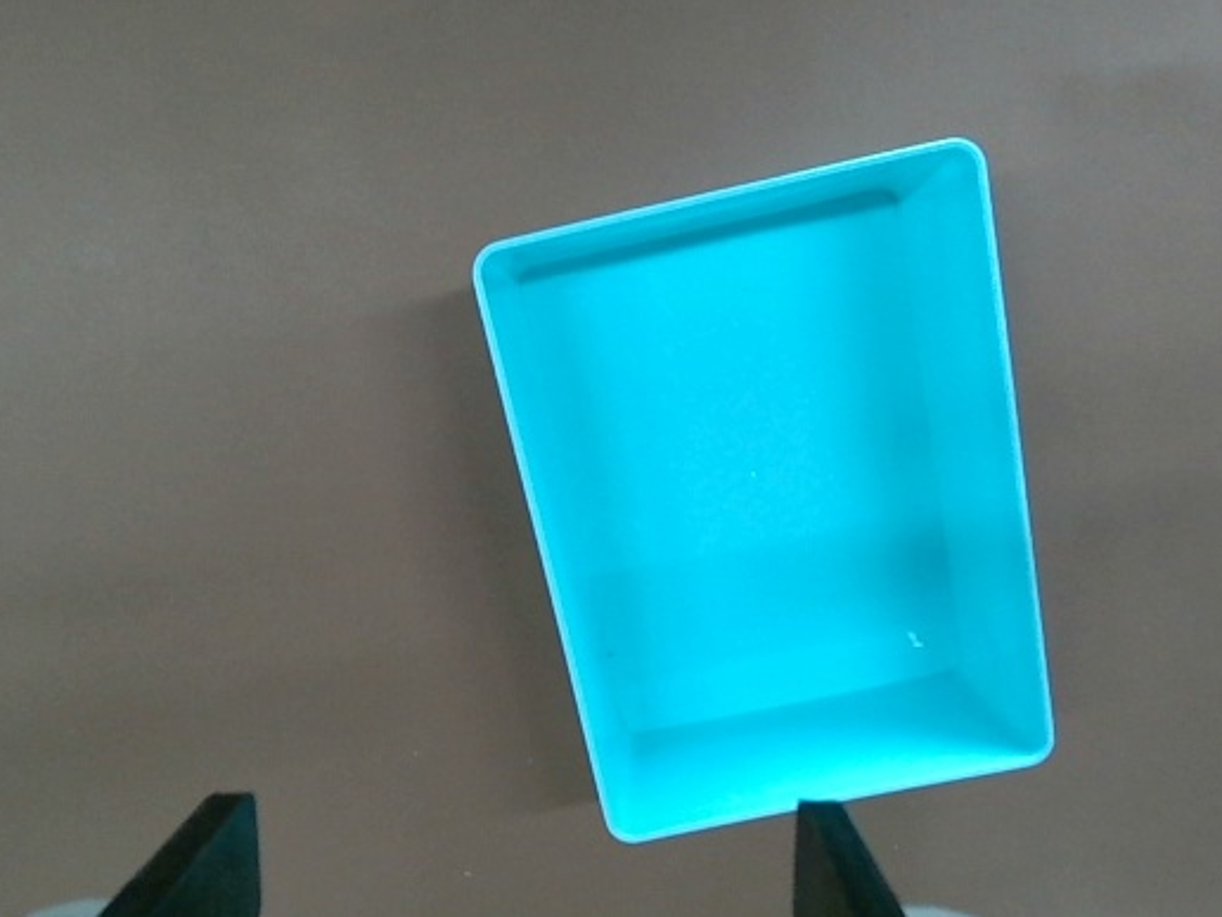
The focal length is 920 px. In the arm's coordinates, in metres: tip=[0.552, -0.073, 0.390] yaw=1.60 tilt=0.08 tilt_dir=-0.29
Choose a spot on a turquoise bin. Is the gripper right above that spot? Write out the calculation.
Turquoise bin: at (761, 399)
Going straight down, the gripper lands at: (587, 461)
Offset right in the image ≈ 0.102 m
Offset up in the image ≈ 0.035 m
Image right, in the arm's axes = (cos(yaw), sin(yaw)) = (cos(1.60), sin(1.60)) = (-0.029, 1.000)
Image up, in the arm's axes = (-sin(yaw), cos(yaw)) = (-1.000, -0.029)
Move = offset right × image right + offset up × image up = 0.102 × (-0.029, 1.000) + 0.035 × (-1.000, -0.029) = (-0.038, 0.101) m
New position = tip + move = (0.552, -0.073) + (-0.038, 0.101) = (0.514, 0.028) m
Length of the move = √((-0.038)² + 0.101²) = 0.108 m
Lined up (within 0.02 m)? 0.108 ≥ 0.02, so no
